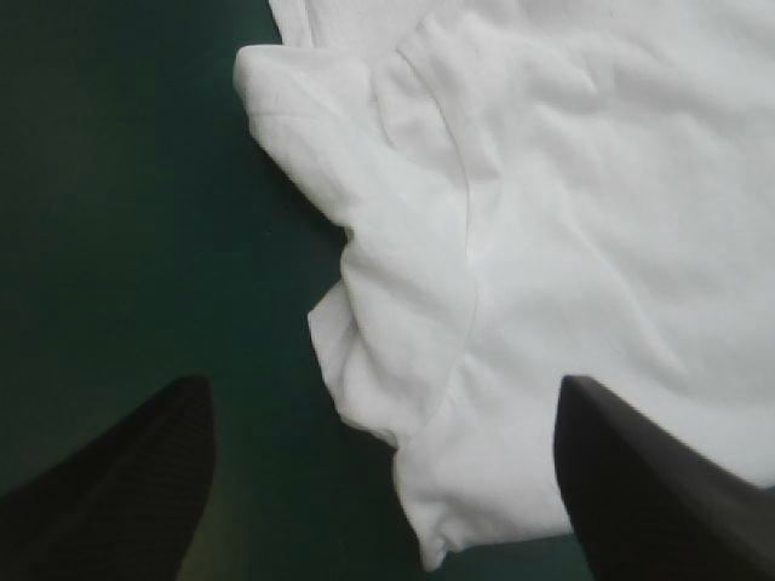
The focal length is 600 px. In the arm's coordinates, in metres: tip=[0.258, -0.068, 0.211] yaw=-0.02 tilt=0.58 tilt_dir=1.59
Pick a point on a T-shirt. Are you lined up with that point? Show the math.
T-shirt: at (545, 172)
Where the gripper would land: (395, 405)
Offset right in the picture ≈ 0.069 m
Offset up in the picture ≈ 0.097 m
Picture right, in the arm's axes = (cos(yaw), sin(yaw)) = (cos(-0.02), sin(-0.02)) = (1.000, -0.020)
Picture up, in the arm's axes = (-sin(yaw), cos(yaw)) = (0.020, 1.000)
Move = offset right × picture right + offset up × picture up = 0.069 × (1.000, -0.020) + 0.097 × (0.020, 1.000) = (0.071, 0.096) m
Target = tip + move = (0.258, -0.068) + (0.071, 0.096) = (0.329, 0.028) m
Distance to move = √(0.071² + 0.096²) = 0.119 m
Lined up (within 0.02 m)? 0.119 ≥ 0.02, so no
